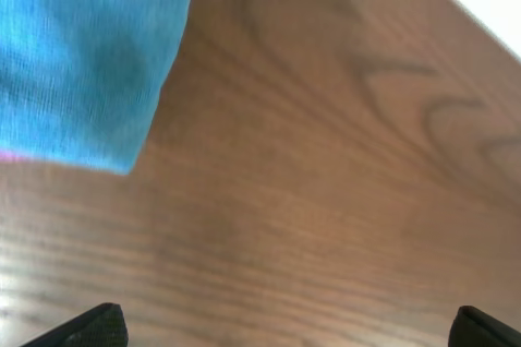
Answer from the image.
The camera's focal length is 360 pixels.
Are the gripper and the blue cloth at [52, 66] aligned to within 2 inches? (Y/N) N
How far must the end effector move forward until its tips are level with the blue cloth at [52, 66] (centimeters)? 7.0
